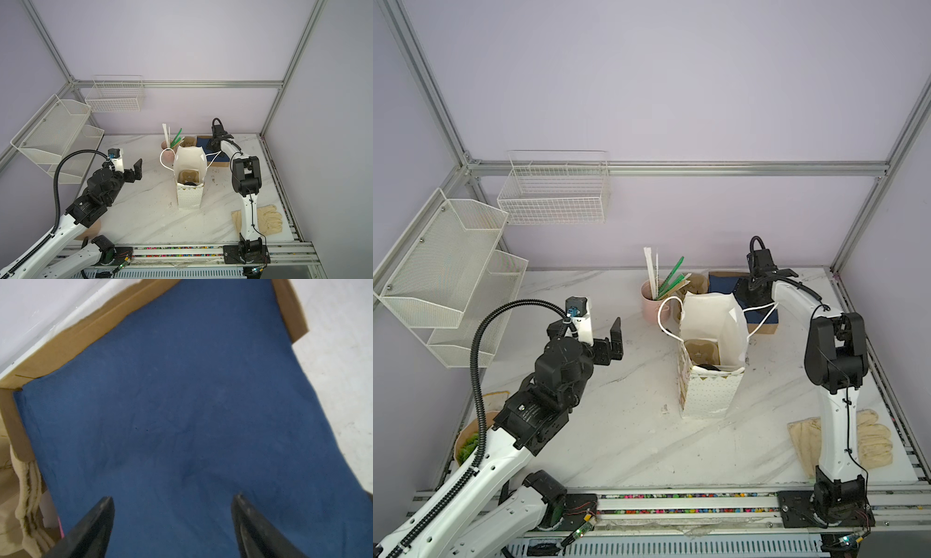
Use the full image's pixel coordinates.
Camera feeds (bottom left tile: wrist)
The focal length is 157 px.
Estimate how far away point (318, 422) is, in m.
0.118
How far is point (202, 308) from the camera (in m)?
0.131
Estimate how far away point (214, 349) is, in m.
0.130
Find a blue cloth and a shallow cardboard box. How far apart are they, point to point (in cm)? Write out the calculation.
Blue cloth: pixel (180, 400), depth ≈ 14.0 cm
Shallow cardboard box: pixel (71, 344), depth ≈ 15.9 cm
Offset across the image ≈ 12.2 cm
Depth offset = 15.9 - 14.0 = 1.9 cm
Distance = √(offset across the image² + depth offset²) = √(12.2² + 1.9²) = 12.3 cm
